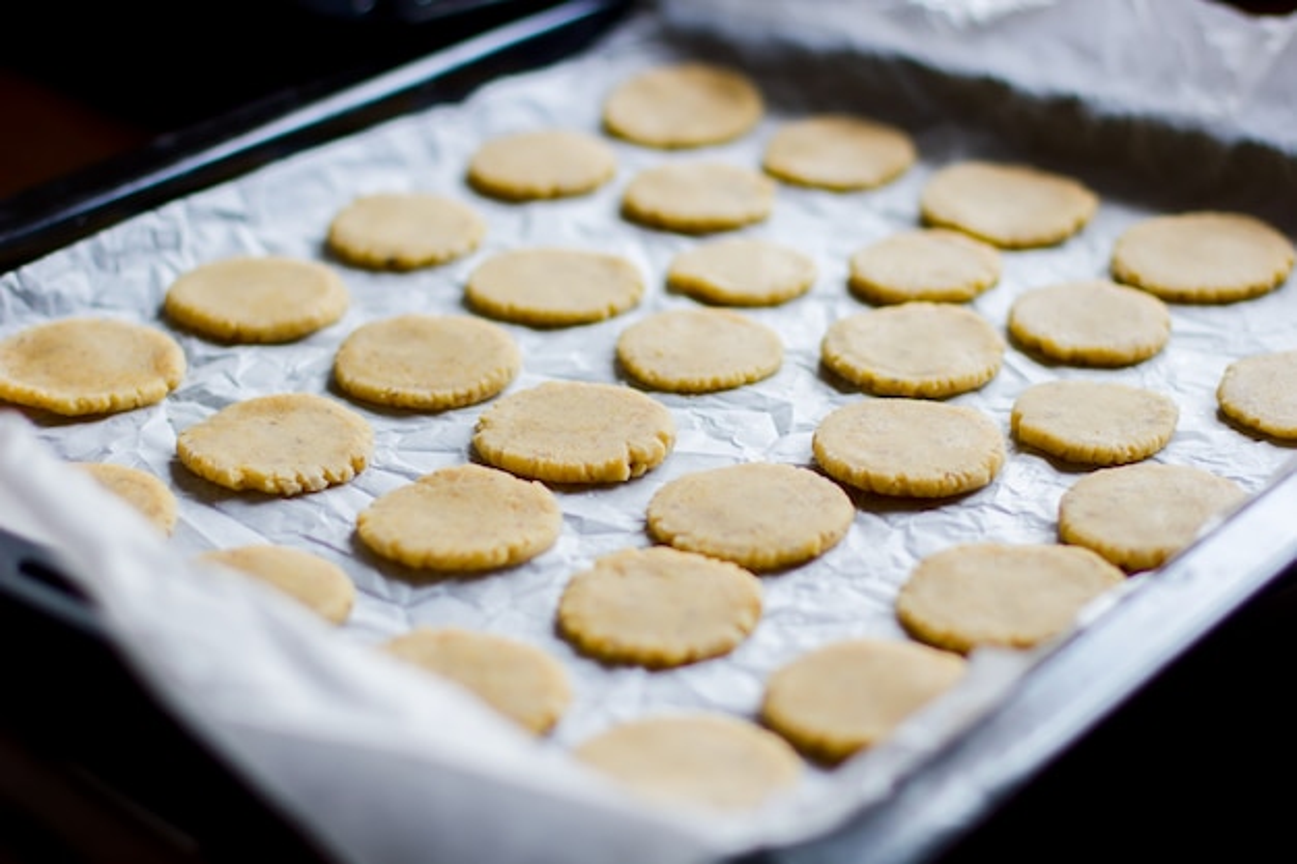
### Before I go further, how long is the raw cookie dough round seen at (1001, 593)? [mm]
58 mm, roughly.

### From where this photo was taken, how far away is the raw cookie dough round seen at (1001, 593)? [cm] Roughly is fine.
Close to 60 cm.

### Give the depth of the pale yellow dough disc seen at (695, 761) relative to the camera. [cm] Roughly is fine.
It's roughly 54 cm from the lens.

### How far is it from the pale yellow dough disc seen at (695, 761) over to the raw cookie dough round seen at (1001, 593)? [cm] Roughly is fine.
About 11 cm, straight-line.

